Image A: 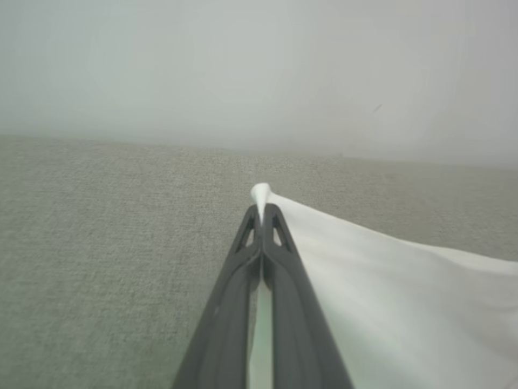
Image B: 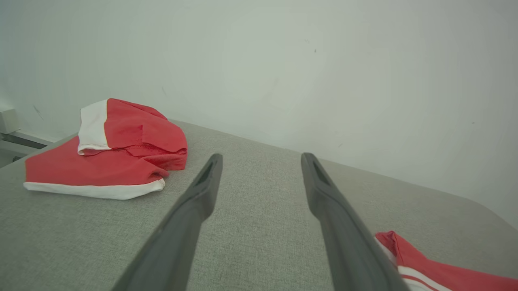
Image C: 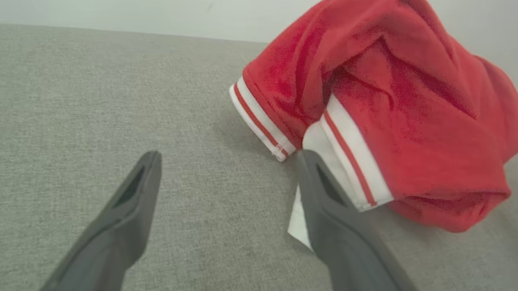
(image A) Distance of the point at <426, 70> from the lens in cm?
34.5
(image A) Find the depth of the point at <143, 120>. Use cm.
36.4
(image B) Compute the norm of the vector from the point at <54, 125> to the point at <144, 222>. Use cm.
77.4
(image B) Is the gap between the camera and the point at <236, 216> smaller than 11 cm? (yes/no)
No.
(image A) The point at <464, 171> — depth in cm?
27.1
